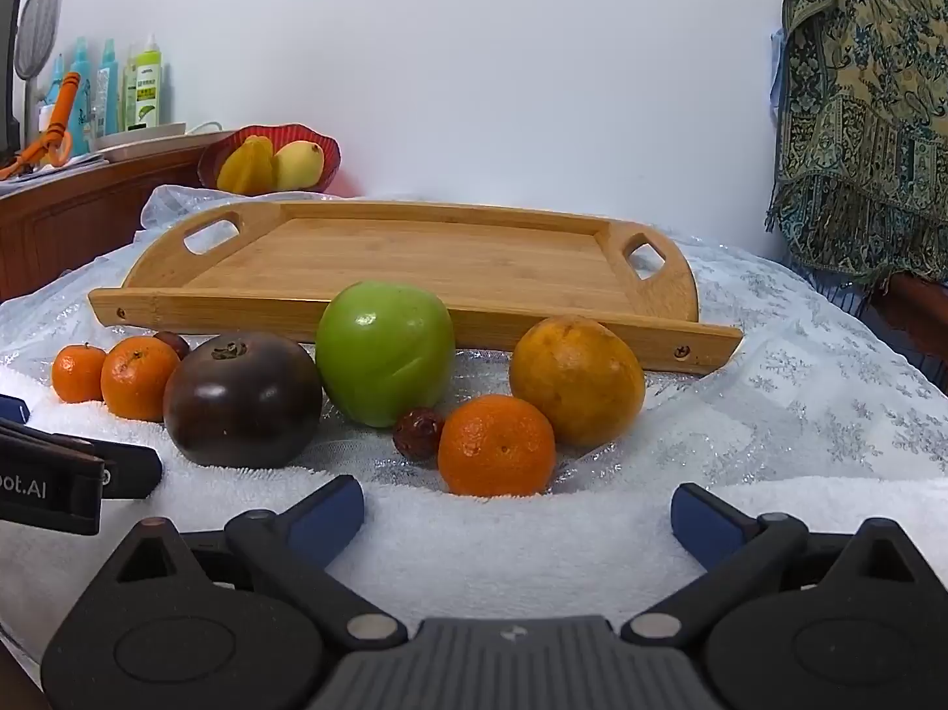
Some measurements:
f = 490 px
**Question:** What depth would a depth sensor at the camera report for the empty bamboo tray (cm)? Round it.
**Answer:** Looks like 33 cm.

**Question:** Work out whether the dark purple persimmon-like fruit at (242, 400) or the green apple is the more distant one.
**Answer:** The more distant is the green apple.

**Question:** How wide must the gripper open to fit around the green apple (cm)? Round it.
**Answer:** Looks like 5 cm.

**Question:** which is deeper the yellow-orange fruit at (577, 382) or the glittery cloth
**Answer:** The farther one is the glittery cloth.

**Question:** Tell me the distance between the camera and the patterned shawl. Measure in cm. Round it.
**Answer:** About 53 cm.

